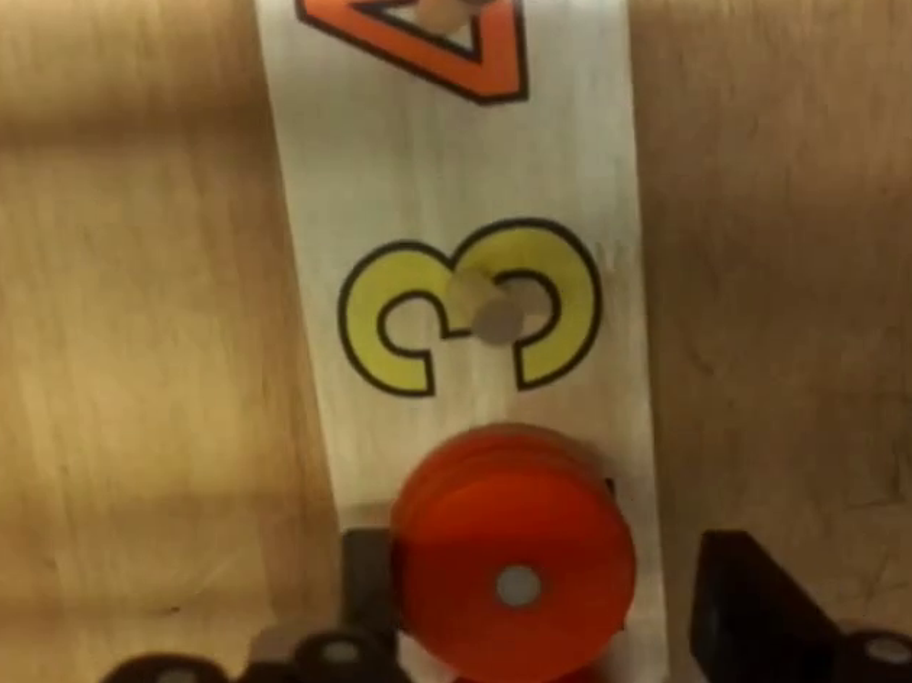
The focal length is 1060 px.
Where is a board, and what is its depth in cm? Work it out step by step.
Pixel: (452, 133)
Edge pixels: (313, 382), (647, 361)
Size in pixels = √((647 - 313)² + (382 - 361)²) = 335 px
True size ≈ 5.7 cm
Depth = focal length · true size / size in pixels = 1060 · 5.7 / 335 = 18.0 cm
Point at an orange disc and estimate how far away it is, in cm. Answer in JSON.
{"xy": [510, 534], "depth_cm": 16.0}
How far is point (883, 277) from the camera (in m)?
0.178
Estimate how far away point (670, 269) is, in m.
0.178
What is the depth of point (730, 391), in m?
0.184
